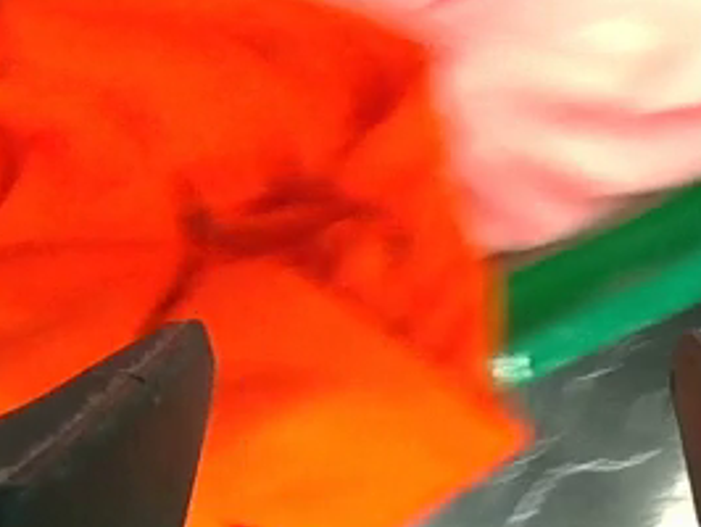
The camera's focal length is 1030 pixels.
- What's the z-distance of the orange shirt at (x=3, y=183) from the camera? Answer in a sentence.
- Seen from the camera, the orange shirt at (x=3, y=183) lies at a depth of 25.1 centimeters.
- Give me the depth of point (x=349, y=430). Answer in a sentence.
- From the lens, point (x=349, y=430) is about 21.0 centimeters away.
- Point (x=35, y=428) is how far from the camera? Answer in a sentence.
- In camera coordinates, point (x=35, y=428) has a depth of 10.2 centimeters.
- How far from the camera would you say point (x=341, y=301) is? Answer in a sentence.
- The depth of point (x=341, y=301) is 21.9 centimeters.
